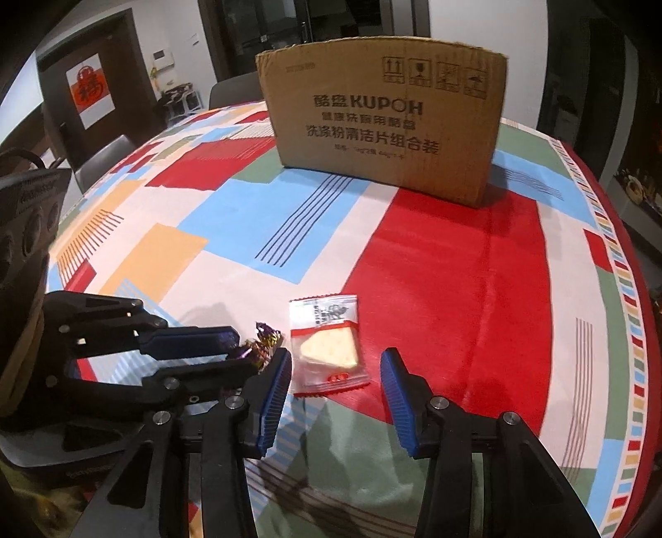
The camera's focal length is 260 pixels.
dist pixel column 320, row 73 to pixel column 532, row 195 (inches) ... 10
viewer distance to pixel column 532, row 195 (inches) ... 9
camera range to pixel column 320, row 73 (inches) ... 7
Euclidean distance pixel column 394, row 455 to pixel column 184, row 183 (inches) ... 17
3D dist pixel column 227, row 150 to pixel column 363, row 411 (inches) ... 18
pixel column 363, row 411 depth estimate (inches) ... 5
